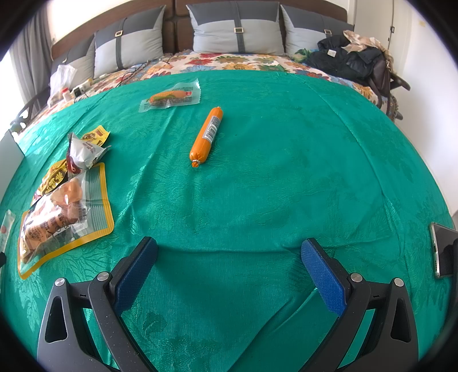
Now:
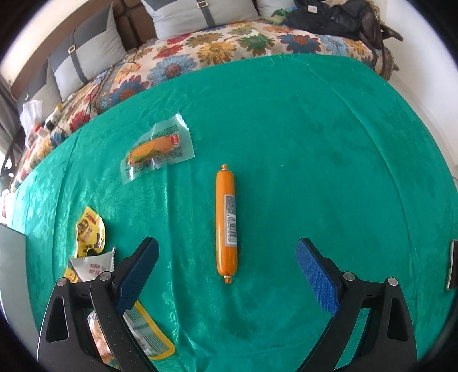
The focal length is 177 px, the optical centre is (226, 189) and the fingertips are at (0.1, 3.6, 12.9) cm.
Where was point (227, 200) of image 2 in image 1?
[213, 118]
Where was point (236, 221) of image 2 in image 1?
[215, 133]
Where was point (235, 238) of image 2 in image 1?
[211, 139]
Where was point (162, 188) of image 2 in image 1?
[167, 117]
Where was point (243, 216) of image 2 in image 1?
[222, 135]
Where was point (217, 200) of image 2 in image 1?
[206, 120]
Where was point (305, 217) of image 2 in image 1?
[273, 144]
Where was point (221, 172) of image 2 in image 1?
[215, 108]
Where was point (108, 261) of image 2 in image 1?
[100, 149]
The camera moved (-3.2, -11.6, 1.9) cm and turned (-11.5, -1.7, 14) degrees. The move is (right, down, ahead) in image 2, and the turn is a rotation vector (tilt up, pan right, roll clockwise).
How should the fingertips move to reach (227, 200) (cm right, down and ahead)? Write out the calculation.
Match in image 1: (213, 118)
Lens distortion: small
With the camera's turn undone = (213, 118) rotated by (11.5, 1.7, -14) degrees = (194, 79)
Parallax in y = 79 - 200 = -121 px
Pixels from centre = 79 - 189 = -110 px
Depth = (focal length * move down - pixels from centre * move ahead) / parallax = (177 * (-11.6) - (-110) * 1.9) / (-121) = (-2053.2 - (-209)) / (-121) = -1844.2 / (-121) = 15.2 cm
Right of the camera = (x - centre x) * depth / focal length = (227 - 226) * 15.2 / 177 = 0.1 cm
Down from the camera = (y - centre y) * depth / focal length = (200 - 189) * 15.2 / 177 = 0.9 cm
From the fingertips = (right, down, depth) - fingertips = (0.1, 0.9, 15.2) - (0.1, 3.6, 12.9) = (0.0, -2.7, 2.3) cm
If I closed now, would that point be between the fingertips? no
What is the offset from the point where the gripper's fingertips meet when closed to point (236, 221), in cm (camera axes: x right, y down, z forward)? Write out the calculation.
Match in image 1: (215, 133)
Lens distortion: small
With the camera's turn undone = (215, 133) rotated by (11.5, 1.7, -14) degrees = (201, 95)
Parallax in y = 95 - 221 = -126 px
Pixels from centre = 95 - 189 = -94 px
Depth = (focal length * move down - pixels from centre * move ahead) / parallax = (177 * (-11.6) - (-94) * 1.9) / (-126) = (-2053.2 - (-178.6)) / (-126) = -1874.6 / (-126) = 14.9 cm
Right of the camera = (x - centre x) * depth / focal length = (236 - 226) * 14.9 / 177 = 0.8 cm
Down from the camera = (y - centre y) * depth / focal length = (221 - 189) * 14.9 / 177 = 2.7 cm
From the fingertips = (right, down, depth) - fingertips = (0.8, 2.7, 14.9) - (0.1, 3.6, 12.9) = (0.7, -0.9, 2.0) cm
If I closed now, would that point be between the fingertips? no
